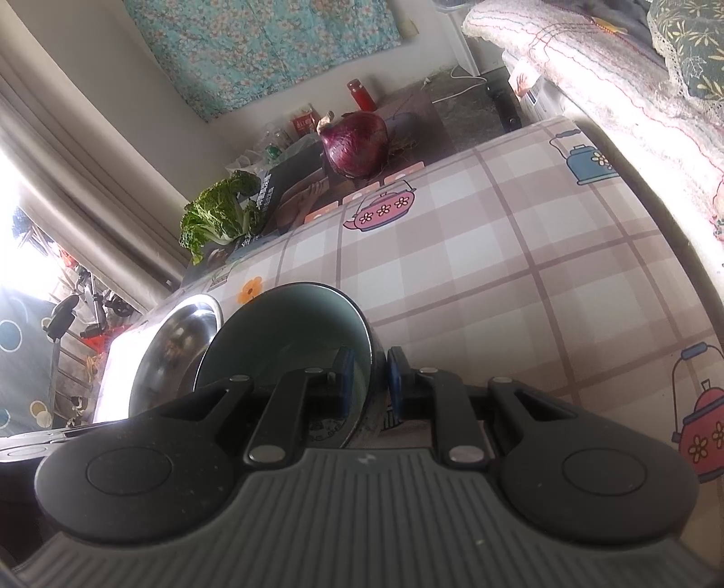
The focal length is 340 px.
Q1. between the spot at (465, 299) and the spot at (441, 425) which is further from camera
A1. The spot at (465, 299).

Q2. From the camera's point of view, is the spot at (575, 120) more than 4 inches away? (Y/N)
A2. Y.

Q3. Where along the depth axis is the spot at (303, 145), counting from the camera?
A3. 61.9 inches.

